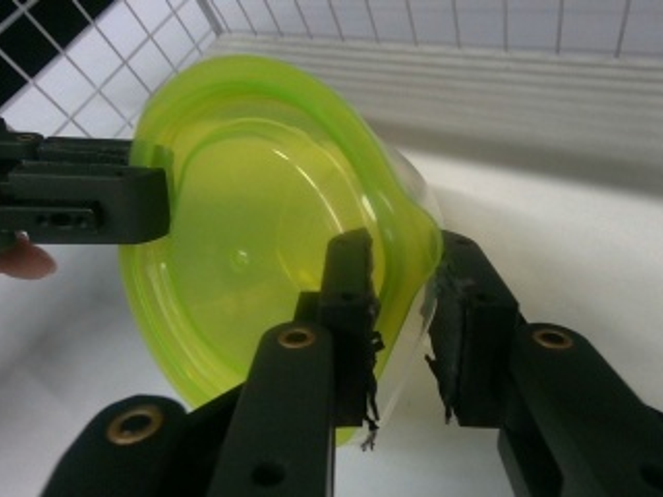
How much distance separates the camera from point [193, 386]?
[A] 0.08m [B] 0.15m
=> B
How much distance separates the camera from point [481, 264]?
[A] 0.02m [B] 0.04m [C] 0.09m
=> C
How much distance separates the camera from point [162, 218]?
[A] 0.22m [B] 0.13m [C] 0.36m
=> B
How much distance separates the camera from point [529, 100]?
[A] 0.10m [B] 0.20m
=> B
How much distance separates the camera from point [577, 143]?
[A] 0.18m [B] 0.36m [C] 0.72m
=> A
